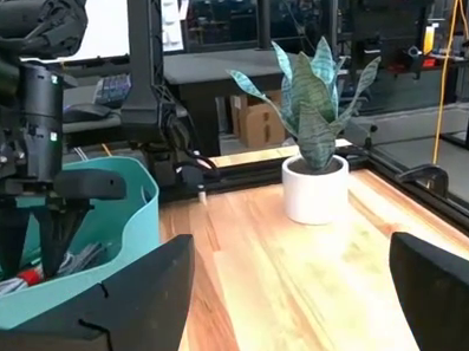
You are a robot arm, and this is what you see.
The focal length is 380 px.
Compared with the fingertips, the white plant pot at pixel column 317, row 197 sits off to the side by 6.6 centimetres right.
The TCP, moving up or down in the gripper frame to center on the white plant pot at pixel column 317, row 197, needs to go 14.9 centimetres down.
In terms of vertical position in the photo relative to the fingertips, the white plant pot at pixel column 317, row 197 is further up.
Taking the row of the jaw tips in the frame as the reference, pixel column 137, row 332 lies below it.
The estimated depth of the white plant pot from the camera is 52.1 centimetres.
